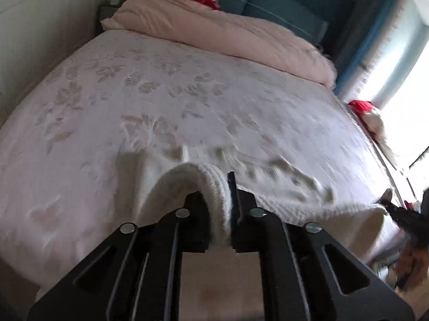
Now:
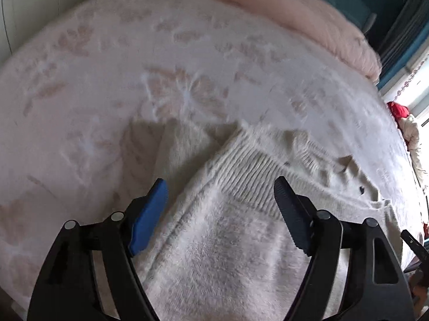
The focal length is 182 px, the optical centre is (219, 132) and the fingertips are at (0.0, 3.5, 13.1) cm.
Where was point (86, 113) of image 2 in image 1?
[90, 151]
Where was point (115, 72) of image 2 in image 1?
[103, 122]
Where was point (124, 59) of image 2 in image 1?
[107, 111]
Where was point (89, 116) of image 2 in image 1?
[93, 152]
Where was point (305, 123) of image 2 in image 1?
[238, 139]
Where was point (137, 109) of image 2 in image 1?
[122, 145]
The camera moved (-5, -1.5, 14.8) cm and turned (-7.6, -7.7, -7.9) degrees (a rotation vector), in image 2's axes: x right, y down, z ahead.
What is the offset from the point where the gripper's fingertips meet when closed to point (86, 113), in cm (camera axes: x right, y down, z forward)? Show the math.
In image 1: (90, 151)
Lens distortion: too large to triangulate
Depth by eye ≈ 17.4 cm
Right of the camera ≈ -16.0 cm
Down from the camera ≈ -2.2 cm
From the fingertips = (right, down, depth) - fingertips = (-16.0, -2.2, 17.4) - (0.0, 3.5, 13.1) = (-16.0, -5.7, 4.3) cm
Would closing now pinch that exact spot? no
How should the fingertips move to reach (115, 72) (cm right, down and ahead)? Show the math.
In image 1: (103, 122)
Lens distortion: too large to triangulate
Depth by eye ≈ 22.2 cm
Right of the camera ≈ -15.1 cm
Down from the camera ≈ -8.6 cm
From the fingertips = (right, down, depth) - fingertips = (-15.1, -8.6, 22.2) - (0.0, 3.5, 13.1) = (-15.1, -12.1, 9.1) cm
Would closing now pinch that exact spot? no
